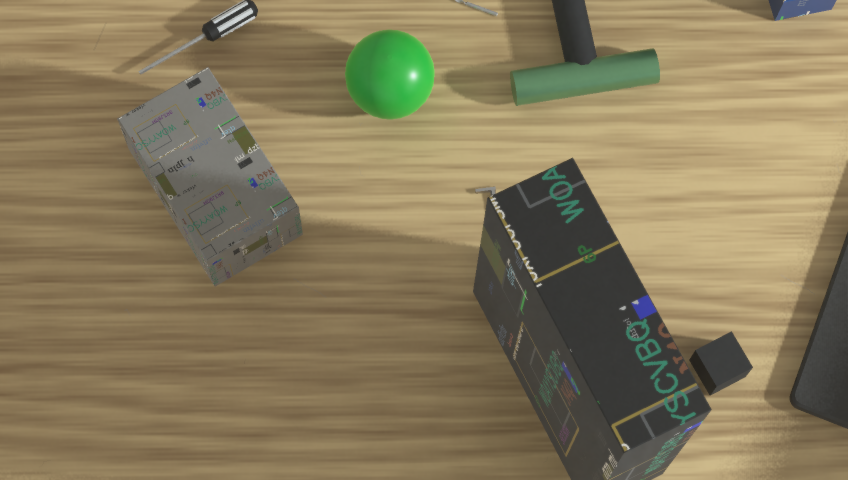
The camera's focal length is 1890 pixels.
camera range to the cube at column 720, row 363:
1.35 m
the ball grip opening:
0.07 m
